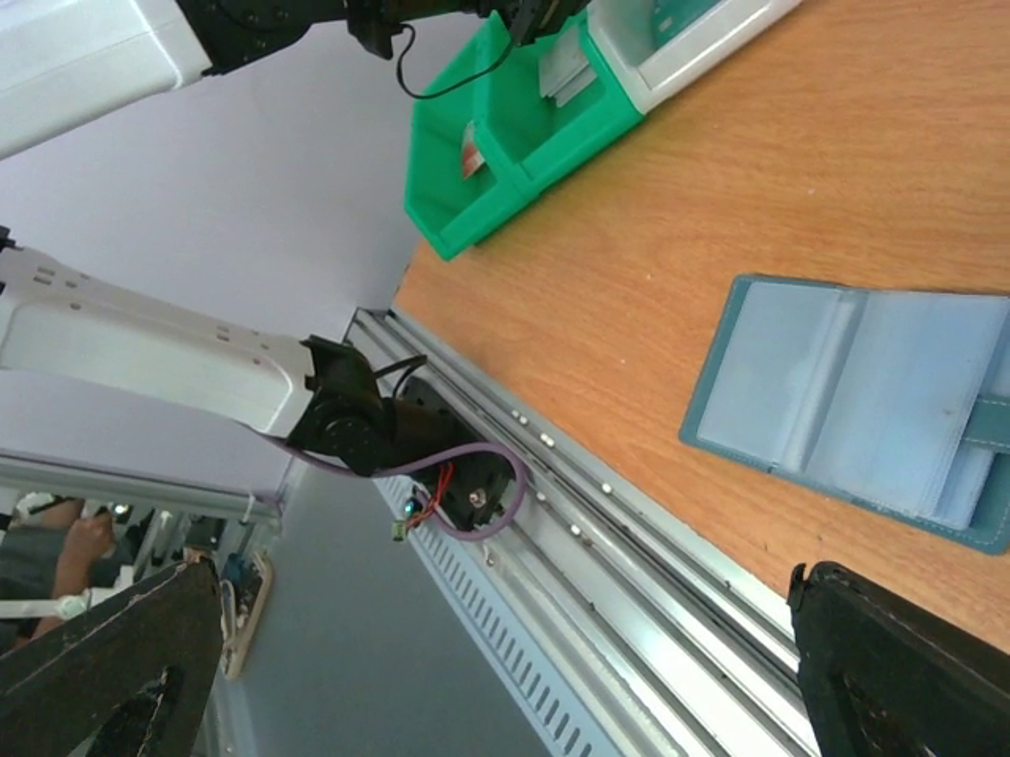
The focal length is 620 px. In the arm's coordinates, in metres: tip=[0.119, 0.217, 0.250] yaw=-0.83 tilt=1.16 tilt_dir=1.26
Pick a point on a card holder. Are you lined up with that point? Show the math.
Card holder: pixel (864, 395)
Where the gripper would land if lowered vertically: (984, 647)
Error right in the picture ≈ -0.012 m
Error up in the picture ≈ 0.108 m
Picture right, in the arm's axes = (cos(yaw), sin(yaw)) = (cos(-0.83), sin(-0.83)) = (0.675, -0.738)
Picture up, in the arm's axes = (-sin(yaw), cos(yaw)) = (0.738, 0.675)
Move = error right · picture right + error up · picture up = -0.012 · (0.675, -0.738) + 0.108 · (0.738, 0.675) = (0.072, 0.082) m
Goal = tip + move = (0.119, 0.217) + (0.072, 0.082) = (0.191, 0.299) m
Distance to move = √(0.072² + 0.082²) = 0.109 m
Lined up (within 0.02 m)? 0.109 ≥ 0.02, so no
